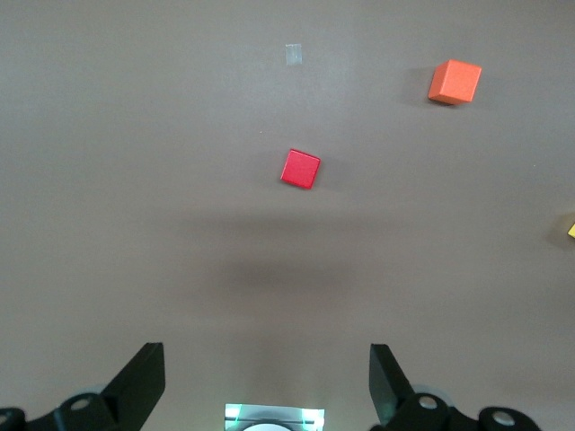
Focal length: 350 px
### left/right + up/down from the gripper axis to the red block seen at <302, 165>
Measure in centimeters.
2.9 cm to the right / 11.2 cm up

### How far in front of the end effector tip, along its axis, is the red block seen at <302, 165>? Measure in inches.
15.5 in

